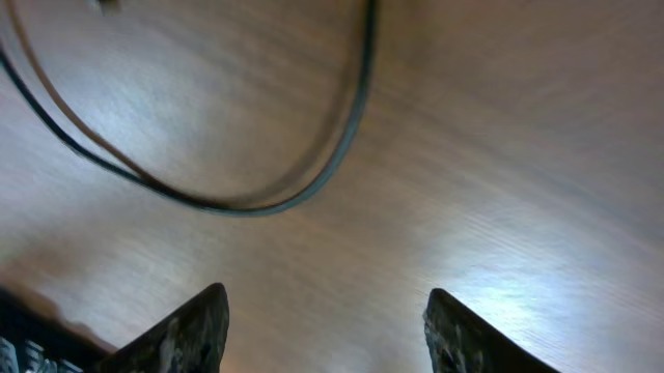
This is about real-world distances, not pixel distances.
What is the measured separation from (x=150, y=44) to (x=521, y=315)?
0.270 m

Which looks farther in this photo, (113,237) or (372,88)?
(113,237)

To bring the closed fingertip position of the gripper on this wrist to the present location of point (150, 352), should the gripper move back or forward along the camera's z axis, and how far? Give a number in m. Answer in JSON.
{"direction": "back", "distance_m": 0.035}

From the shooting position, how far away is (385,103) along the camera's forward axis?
0.172 m

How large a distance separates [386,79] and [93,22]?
181 mm

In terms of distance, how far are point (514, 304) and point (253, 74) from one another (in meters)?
0.199

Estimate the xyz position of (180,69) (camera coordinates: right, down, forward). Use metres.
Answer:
(-0.088, -0.068, 0.198)

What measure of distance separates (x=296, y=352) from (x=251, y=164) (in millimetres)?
158

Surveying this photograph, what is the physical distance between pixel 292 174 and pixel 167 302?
17.8cm

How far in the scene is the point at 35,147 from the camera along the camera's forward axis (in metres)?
0.259

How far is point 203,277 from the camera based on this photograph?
0.857ft

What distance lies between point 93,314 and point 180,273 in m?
0.141

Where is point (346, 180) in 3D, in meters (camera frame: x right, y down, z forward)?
(0.010, -0.002, 0.195)

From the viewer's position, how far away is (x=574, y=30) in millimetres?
139

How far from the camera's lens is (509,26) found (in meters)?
0.144

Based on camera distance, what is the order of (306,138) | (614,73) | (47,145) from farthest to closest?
(47,145), (306,138), (614,73)

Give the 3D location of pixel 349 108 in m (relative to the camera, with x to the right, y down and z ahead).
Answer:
(0.011, -0.041, 0.178)

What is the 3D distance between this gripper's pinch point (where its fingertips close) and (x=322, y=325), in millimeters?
165

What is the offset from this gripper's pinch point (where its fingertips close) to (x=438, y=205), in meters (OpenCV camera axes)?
(0.060, -0.024, 0.090)

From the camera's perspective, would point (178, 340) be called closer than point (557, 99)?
Yes

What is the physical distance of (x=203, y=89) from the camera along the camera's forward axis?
0.198 meters

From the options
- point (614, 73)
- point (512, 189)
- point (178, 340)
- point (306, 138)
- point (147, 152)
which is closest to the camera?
point (178, 340)

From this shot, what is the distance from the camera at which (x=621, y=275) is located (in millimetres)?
171

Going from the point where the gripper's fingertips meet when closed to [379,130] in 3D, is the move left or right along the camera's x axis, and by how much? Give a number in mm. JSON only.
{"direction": "right", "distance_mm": 27}

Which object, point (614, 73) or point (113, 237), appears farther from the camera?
point (113, 237)

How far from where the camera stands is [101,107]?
8.88 inches

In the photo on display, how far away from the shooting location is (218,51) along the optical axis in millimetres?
187
